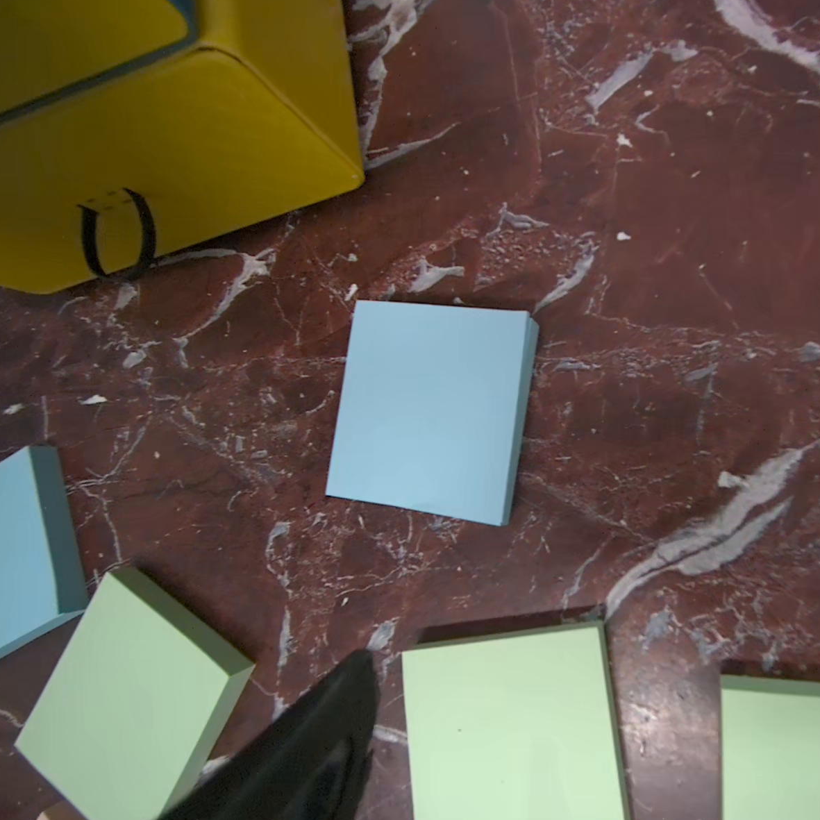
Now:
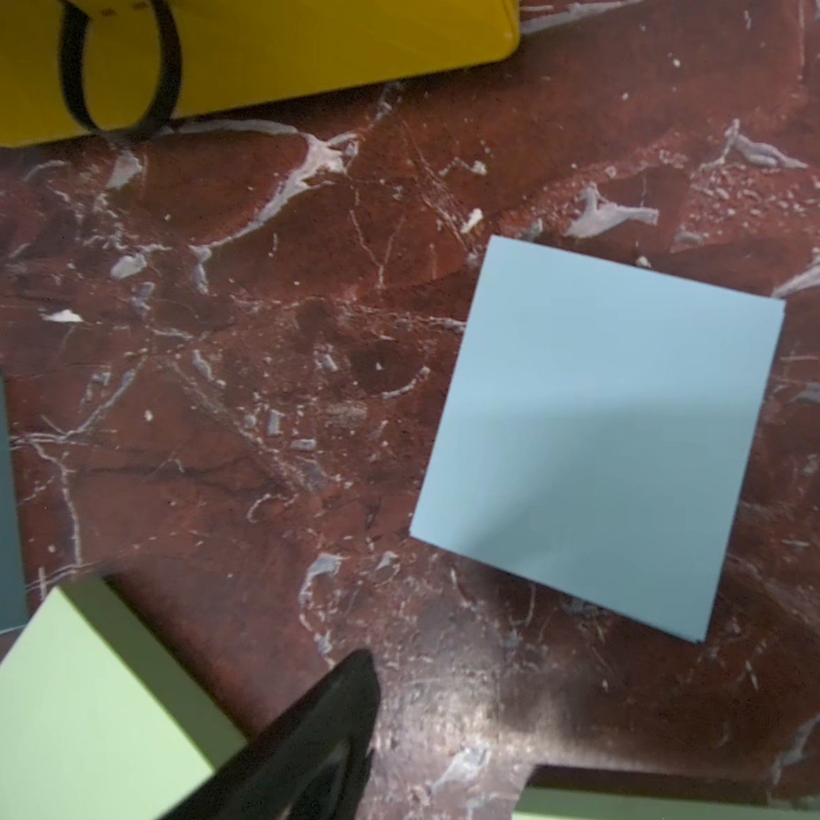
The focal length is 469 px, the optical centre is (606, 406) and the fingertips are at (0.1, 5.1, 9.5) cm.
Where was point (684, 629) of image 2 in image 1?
[491, 519]
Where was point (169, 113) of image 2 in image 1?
[151, 256]
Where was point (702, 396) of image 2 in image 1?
[487, 377]
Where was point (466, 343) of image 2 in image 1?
[347, 370]
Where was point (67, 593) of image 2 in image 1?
[116, 576]
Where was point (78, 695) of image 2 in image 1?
[130, 639]
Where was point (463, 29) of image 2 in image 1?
[324, 177]
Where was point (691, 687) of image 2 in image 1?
[510, 560]
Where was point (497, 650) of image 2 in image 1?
[392, 562]
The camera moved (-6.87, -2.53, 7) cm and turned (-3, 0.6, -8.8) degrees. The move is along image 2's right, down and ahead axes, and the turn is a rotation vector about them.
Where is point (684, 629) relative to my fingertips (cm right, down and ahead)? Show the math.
Same point in image 1: (491, 519)
Lens distortion: small
Corrected for the turn = (491, 519) rotated by (3, -0.6, 8.8) degrees = (473, 475)
Parallax in x = 473 − 684 = -211 px
Pixels from centre = 473 − 606 = -133 px
Depth = (focal length × move right − pixels from centre × move ahead) ÷ parallax = (469 × (-6.87) − (-133) × 7) ÷ (-211) = (-3222.03 − (-931)) ÷ (-211) = -2291.03 ÷ (-211) = 10.9 cm
Right of the camera ≈ 1.8 cm
Down from the camera ≈ 4.9 cm
From the fingertips = (right, down, depth) − fingertips = (1.8, 4.9, 10.9) − (0.1, 5.1, 9.5) = (1.7, -0.2, 1.4) cm
Between the fingers? maybe
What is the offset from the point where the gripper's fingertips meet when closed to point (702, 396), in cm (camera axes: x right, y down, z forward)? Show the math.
Same point in image 1: (487, 377)
Lens distortion: small
Corrected for the turn = (487, 377) rotated by (3, -0.6, 8.8) degrees = (489, 334)
Parallax in x = 489 − 702 = -213 px
Pixels from centre = 489 − 606 = -117 px
Depth = (focal length × move right − pixels from centre × move ahead) ÷ parallax = (469 × (-6.87) − (-117) × 7) ÷ (-213) = (-3222.03 − (-819)) ÷ (-213) = -2403.03 ÷ (-213) = 11.3 cm
Right of the camera = (x − centre x) × depth ÷ focal length = (702 − 606) × 11.3 ÷ 469 = 2.3 cm
Down from the camera = (y − centre y) × depth ÷ focal length = (396 − 406) × 11.3 ÷ 469 = -0.2 cm
From the fingertips = (right, down, depth) − fingertips = (2.3, -0.2, 11.3) − (0.1, 5.1, 9.5) = (2.2, -5.3, 1.8) cm
Between the fingers? no
